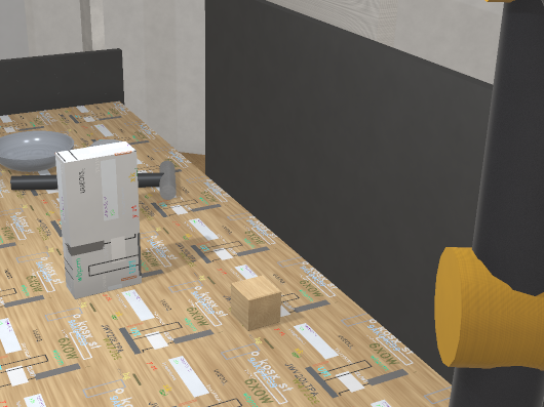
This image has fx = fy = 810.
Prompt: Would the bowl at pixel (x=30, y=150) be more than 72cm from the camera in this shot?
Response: yes

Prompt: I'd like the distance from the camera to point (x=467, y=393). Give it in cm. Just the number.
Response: 71.0

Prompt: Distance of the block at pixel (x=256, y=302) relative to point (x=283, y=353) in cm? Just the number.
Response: 7.0

